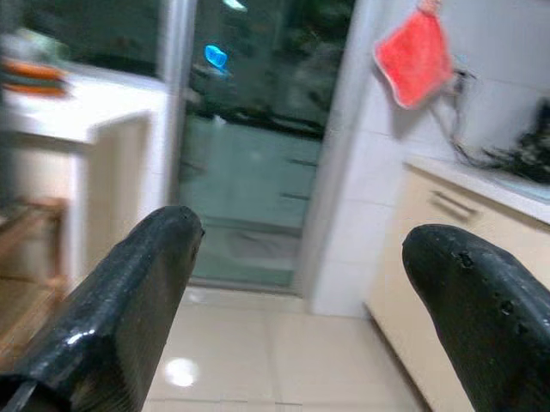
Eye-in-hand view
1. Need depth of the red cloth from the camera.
111.4 centimetres
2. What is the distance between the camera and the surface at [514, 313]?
6.4 centimetres
